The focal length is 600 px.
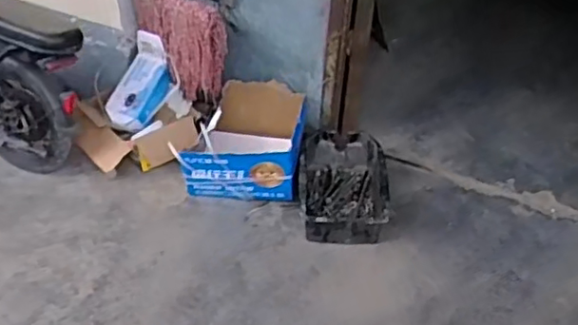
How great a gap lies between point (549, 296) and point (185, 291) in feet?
3.068

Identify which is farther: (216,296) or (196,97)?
(196,97)

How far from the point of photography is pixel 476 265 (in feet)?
5.222

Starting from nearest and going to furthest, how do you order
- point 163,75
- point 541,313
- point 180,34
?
point 541,313 → point 180,34 → point 163,75

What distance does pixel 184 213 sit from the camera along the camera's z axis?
163.8 centimetres

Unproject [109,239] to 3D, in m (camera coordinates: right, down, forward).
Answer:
(-0.465, 0.204, 1.619)

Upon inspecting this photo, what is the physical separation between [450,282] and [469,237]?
6.32 inches

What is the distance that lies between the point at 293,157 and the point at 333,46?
1.079 feet

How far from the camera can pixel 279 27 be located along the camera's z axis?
5.604ft

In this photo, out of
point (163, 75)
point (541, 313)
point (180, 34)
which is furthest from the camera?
point (163, 75)

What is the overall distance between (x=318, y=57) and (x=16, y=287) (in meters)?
0.973

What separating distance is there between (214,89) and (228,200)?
317mm

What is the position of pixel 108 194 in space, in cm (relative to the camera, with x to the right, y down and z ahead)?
(-51.7, 9.3, 179.6)

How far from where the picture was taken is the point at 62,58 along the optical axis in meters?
1.605

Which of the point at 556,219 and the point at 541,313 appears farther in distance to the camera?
the point at 556,219

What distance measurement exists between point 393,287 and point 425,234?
0.812ft

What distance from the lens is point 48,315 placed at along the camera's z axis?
4.838 ft

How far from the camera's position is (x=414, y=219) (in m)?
1.797

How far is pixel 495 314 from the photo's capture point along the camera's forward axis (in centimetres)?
149.9

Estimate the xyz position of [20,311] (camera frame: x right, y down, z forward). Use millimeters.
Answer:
(-631, 353, 1476)

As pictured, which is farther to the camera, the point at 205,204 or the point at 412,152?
the point at 412,152

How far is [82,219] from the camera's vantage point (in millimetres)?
1633

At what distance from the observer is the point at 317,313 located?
58.98 inches
